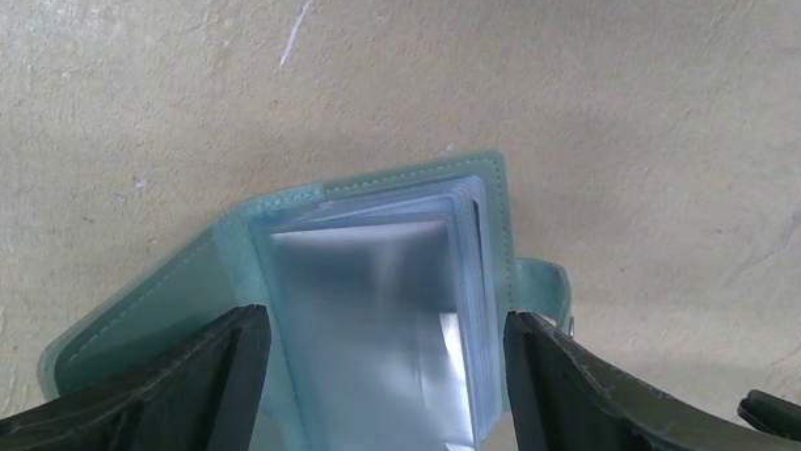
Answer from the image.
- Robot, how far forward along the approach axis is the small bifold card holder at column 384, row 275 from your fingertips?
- 1.9 cm
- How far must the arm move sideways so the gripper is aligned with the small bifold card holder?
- 0.1 cm left
